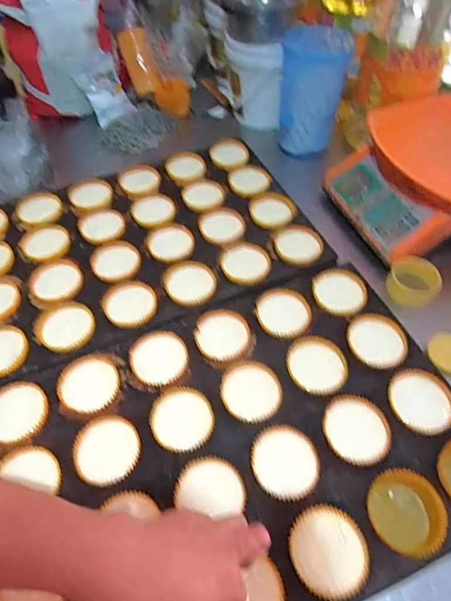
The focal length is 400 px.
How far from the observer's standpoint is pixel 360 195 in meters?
0.71

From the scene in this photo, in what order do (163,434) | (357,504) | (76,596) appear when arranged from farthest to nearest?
1. (163,434)
2. (357,504)
3. (76,596)

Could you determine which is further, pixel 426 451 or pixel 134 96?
pixel 134 96

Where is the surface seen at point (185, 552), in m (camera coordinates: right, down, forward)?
(-0.029, 0.183, 0.289)

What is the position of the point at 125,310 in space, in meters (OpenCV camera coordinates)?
(-0.153, 0.015, 0.603)

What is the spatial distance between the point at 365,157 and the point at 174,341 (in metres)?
0.49

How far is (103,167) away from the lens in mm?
979

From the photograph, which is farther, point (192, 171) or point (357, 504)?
point (192, 171)

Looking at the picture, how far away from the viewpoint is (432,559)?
1.396ft

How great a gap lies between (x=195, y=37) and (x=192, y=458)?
1.04 m

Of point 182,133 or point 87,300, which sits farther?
point 182,133

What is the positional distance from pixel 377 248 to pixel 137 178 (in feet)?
1.55

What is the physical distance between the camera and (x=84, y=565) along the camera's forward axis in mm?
263

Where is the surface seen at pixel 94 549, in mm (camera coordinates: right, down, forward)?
(-88, 168, 268)

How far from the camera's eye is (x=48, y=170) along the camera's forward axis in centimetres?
103.1

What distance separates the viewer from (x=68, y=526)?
0.908 ft

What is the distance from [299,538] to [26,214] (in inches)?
27.52

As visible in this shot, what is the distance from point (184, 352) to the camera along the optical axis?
21.75 inches

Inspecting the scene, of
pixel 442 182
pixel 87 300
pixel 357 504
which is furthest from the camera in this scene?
pixel 442 182

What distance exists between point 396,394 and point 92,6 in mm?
899

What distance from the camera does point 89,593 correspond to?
0.850 ft

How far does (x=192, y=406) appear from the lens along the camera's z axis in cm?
50.6

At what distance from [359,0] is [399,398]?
2.527ft
